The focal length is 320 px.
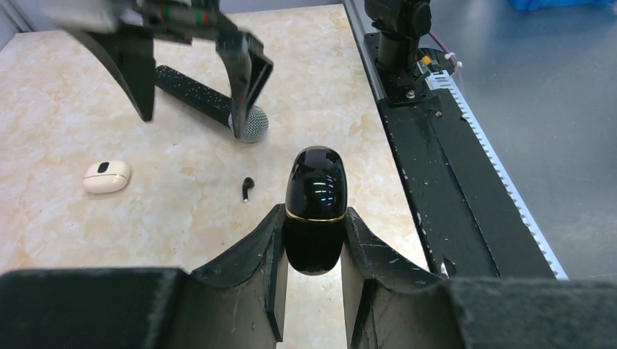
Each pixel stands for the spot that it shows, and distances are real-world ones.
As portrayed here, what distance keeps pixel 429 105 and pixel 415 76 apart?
0.06m

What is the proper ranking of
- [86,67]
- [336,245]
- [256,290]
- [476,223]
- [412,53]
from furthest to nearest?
[86,67] → [412,53] → [476,223] → [336,245] → [256,290]

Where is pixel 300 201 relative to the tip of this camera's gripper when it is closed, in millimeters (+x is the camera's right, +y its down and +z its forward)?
(-5, -10, -36)

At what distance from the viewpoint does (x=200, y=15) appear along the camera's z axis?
8.31 inches

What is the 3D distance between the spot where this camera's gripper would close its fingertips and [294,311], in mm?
202

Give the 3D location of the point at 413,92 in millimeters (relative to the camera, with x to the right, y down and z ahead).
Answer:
(153, -125, 478)

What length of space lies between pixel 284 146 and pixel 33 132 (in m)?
0.40

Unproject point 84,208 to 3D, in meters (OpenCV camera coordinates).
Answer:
(-0.290, 0.043, 0.394)

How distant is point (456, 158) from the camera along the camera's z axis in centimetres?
41.0

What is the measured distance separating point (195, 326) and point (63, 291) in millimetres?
17

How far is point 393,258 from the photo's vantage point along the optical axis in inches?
3.37

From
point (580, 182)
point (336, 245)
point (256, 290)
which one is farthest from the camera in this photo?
point (580, 182)

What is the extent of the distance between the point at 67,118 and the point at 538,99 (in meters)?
0.74

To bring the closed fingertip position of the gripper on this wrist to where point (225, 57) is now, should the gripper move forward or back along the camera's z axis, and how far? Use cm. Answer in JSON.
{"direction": "forward", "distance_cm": 7.1}

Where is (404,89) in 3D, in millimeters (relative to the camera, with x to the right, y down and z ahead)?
(141, -132, 486)

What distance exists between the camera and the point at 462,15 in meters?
0.63

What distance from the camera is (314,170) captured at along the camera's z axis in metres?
0.12

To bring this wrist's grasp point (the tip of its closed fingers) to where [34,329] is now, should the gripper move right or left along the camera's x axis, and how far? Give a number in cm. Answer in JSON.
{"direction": "left", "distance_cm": 2.7}

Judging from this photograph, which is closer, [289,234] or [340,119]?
[289,234]

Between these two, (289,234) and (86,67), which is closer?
(289,234)

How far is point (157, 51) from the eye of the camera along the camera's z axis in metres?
0.60

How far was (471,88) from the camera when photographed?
49.6cm

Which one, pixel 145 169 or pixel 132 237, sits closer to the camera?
pixel 132 237

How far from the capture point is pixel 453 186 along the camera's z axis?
38.9 cm

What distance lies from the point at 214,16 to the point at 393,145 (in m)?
0.29

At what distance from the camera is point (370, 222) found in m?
0.37

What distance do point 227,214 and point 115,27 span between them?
0.803 ft
